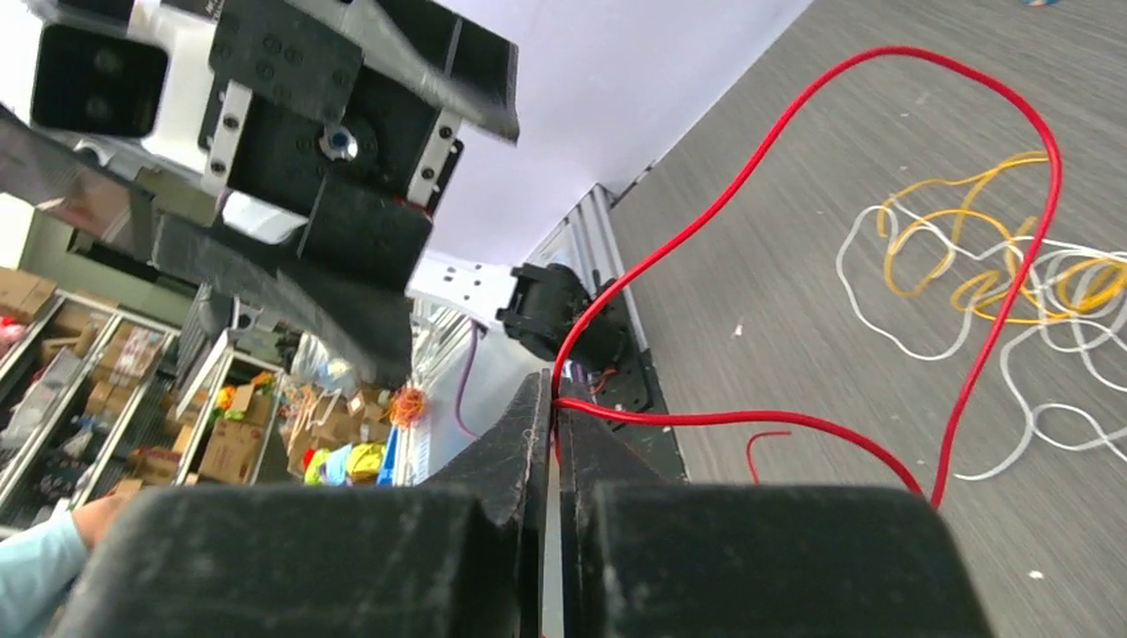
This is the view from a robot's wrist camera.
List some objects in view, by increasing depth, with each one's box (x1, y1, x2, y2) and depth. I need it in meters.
1. white cable: [836, 201, 1127, 481], 0.318 m
2. cardboard box: [0, 267, 57, 324], 3.381 m
3. cardboard box: [40, 338, 78, 366], 3.397 m
4. cardboard box: [137, 448, 181, 486], 3.414 m
5. cardboard box: [84, 381, 134, 416], 3.456 m
6. cardboard box: [49, 300, 108, 336], 3.525 m
7. cardboard box: [90, 326, 162, 388], 3.585 m
8. cardboard box: [198, 419, 264, 485], 3.678 m
9. cardboard box: [229, 384, 274, 427], 3.889 m

